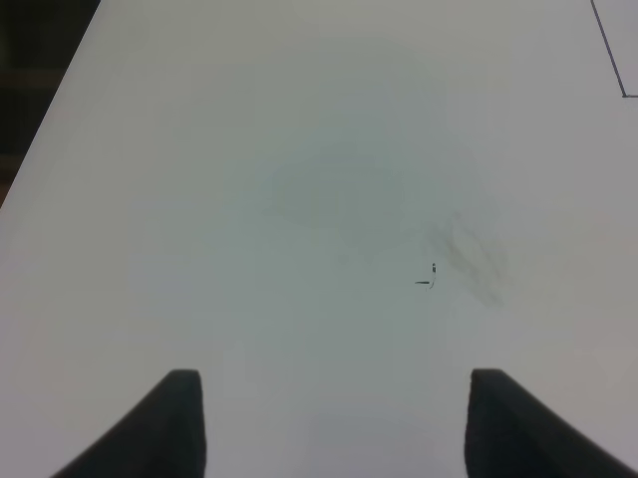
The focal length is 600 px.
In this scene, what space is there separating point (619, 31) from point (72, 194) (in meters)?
0.530

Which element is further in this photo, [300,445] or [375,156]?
[375,156]

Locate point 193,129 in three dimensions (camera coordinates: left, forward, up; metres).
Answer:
(0.107, 0.526, 0.091)

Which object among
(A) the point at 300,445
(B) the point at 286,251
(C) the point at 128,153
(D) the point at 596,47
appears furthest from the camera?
(D) the point at 596,47

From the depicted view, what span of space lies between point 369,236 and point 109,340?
0.196 metres

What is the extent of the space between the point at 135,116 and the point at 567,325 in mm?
390

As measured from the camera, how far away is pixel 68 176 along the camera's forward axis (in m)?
0.499

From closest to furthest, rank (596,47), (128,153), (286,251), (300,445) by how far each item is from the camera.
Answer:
1. (300,445)
2. (286,251)
3. (128,153)
4. (596,47)

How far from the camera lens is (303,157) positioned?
0.503 metres

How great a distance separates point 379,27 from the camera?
61.3 cm

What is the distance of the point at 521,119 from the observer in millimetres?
524

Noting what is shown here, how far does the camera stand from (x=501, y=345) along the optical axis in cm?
39.2

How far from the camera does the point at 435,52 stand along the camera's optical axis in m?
0.586

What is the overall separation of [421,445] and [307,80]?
1.134 feet

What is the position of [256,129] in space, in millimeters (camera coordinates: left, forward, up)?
(53, 524, 91)

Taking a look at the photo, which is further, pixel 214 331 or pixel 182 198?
pixel 182 198

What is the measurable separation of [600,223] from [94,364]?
14.54 inches

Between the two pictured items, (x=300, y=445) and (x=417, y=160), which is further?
(x=417, y=160)

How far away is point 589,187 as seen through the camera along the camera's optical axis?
0.473 m

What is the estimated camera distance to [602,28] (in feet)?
1.981

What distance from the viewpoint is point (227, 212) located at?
0.470 metres

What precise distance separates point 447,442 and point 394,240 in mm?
150

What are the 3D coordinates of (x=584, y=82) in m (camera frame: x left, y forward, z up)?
(-0.240, 0.552, 0.138)
